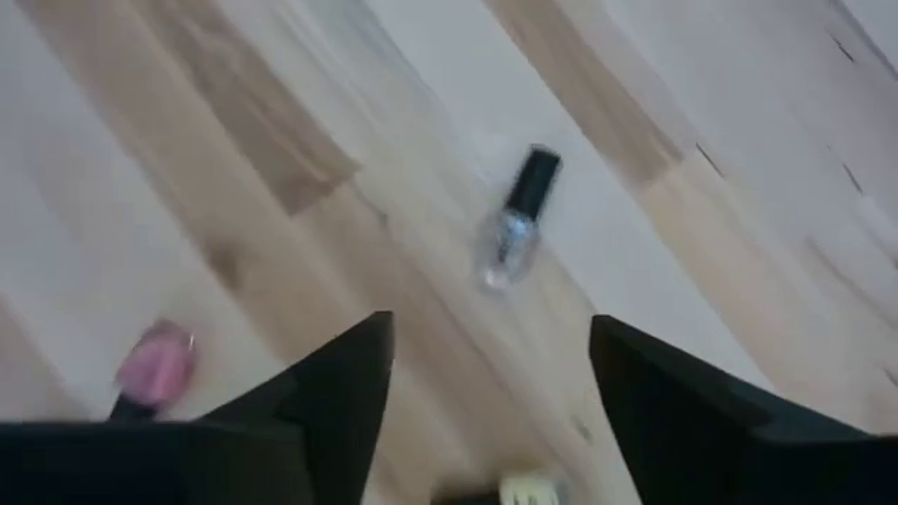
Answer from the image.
With respect to the black cap seen at 535,178, the pink bottle is positioned to the left in the frame.
In image terms, the vertical direction the pink bottle must move to reach the black cap seen at 535,178 is up.
